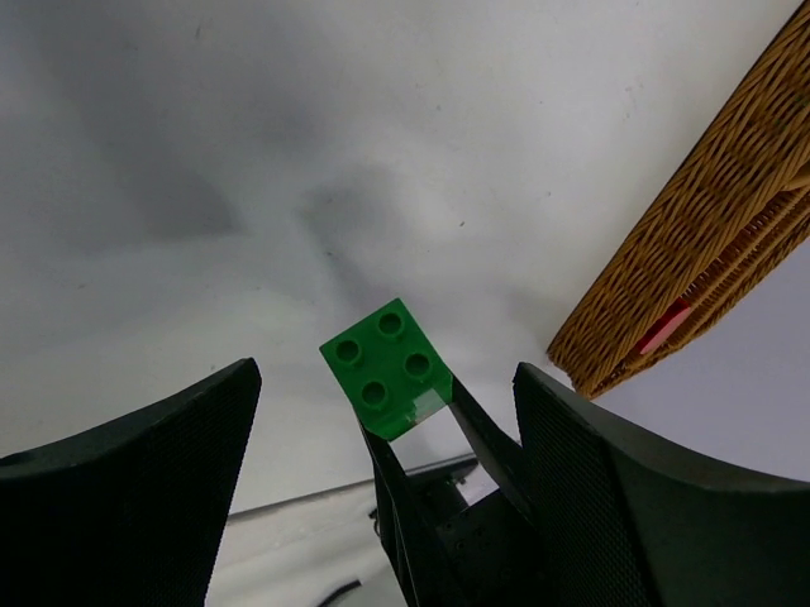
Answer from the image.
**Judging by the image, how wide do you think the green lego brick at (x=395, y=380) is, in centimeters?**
2.9 cm

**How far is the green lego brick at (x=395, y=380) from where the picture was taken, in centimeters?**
14.8 cm

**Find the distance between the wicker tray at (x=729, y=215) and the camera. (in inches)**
13.3 in

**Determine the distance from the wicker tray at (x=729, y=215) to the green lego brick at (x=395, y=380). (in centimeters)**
30.9 cm

